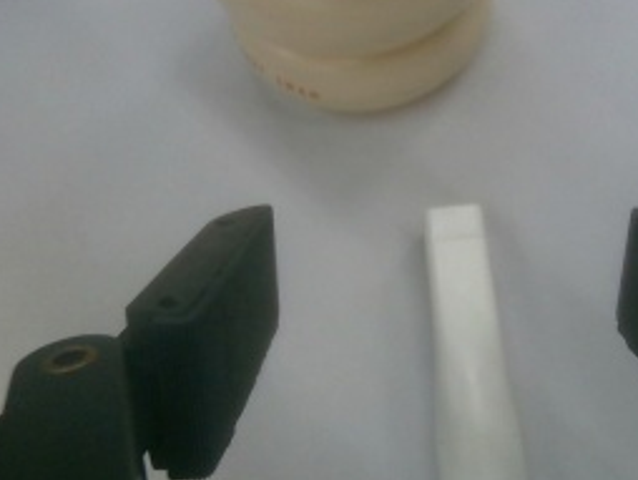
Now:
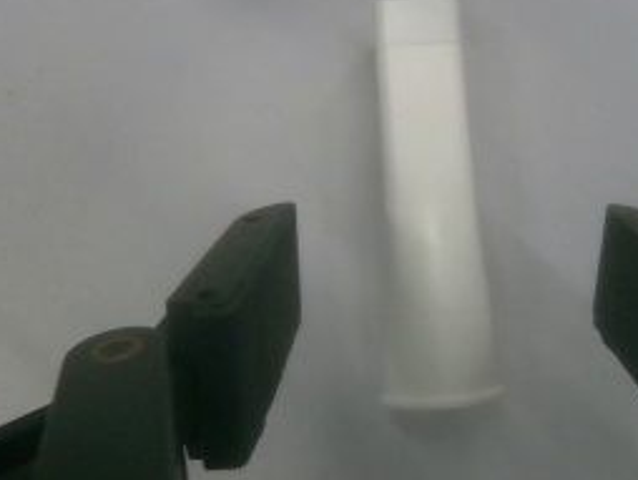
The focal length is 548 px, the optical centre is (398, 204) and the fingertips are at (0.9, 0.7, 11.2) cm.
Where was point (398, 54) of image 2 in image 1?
[441, 246]
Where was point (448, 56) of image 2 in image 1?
[477, 246]
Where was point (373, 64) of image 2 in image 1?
[422, 248]
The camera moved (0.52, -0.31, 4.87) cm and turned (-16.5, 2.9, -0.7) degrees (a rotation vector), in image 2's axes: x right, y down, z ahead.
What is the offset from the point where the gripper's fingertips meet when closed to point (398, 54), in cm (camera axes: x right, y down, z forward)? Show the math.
Match in image 1: (441, 246)
Lens distortion: small
Corrected for the turn = (441, 246) rotated by (16.5, -2.9, 0.7) degrees = (414, 87)
Shift in y = 87 - 54 = 33 px
Pixels from centre = 87 - 204 = -117 px
Depth = (focal length * move down - pixels from centre * move ahead) / shift = (548 * (-0.31) - (-117) * 4.87) / 33 = (-169.88 - (-569.79)) / 33 = 399.91 / 33 = 12.1 cm
Right of the camera = (x - centre x) * depth / focal length = (398 - 398) * 12.1 / 548 = 0.0 cm
Down from the camera = (y - centre y) * depth / focal length = (54 - 204) * 12.1 / 548 = -3.3 cm
From the fingertips = (right, down, depth) - fingertips = (0.0, -3.3, 12.1) - (0.9, 0.7, 11.2) = (-0.9, -4.0, 0.9) cm
Between the fingers? no
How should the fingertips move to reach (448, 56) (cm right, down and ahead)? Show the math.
Match in image 1: (477, 246)
Lens distortion: small
Corrected for the turn = (477, 246) rotated by (16.5, -2.9, 0.7) degrees = (450, 87)
Shift in y = 87 - 56 = 31 px
Pixels from centre = 87 - 204 = -117 px
Depth = (focal length * move down - pixels from centre * move ahead) / shift = (548 * (-0.31) - (-117) * 4.87) / 31 = (-169.88 - (-569.79)) / 31 = 399.91 / 31 = 12.9 cm
Right of the camera = (x - centre x) * depth / focal length = (448 - 398) * 12.9 / 548 = 1.2 cm
Down from the camera = (y - centre y) * depth / focal length = (56 - 204) * 12.9 / 548 = -3.5 cm
From the fingertips = (right, down, depth) - fingertips = (1.2, -3.5, 12.9) - (0.9, 0.7, 11.2) = (0.3, -4.2, 1.7) cm
Between the fingers? no
